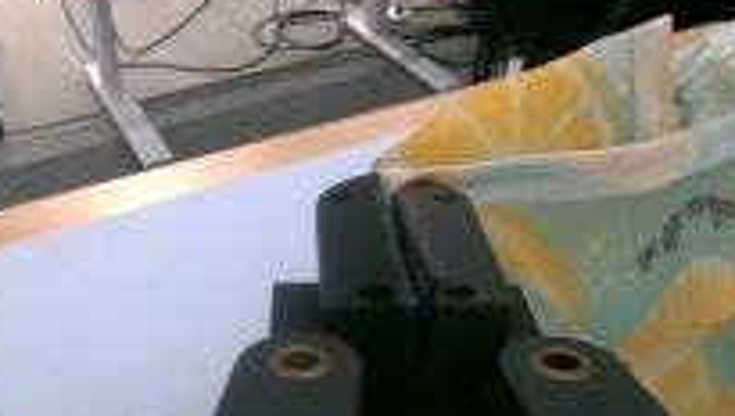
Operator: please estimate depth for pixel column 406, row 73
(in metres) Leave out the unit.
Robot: 2.13
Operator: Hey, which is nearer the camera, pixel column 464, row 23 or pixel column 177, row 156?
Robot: pixel column 177, row 156
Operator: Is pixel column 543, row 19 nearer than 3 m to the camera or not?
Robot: yes
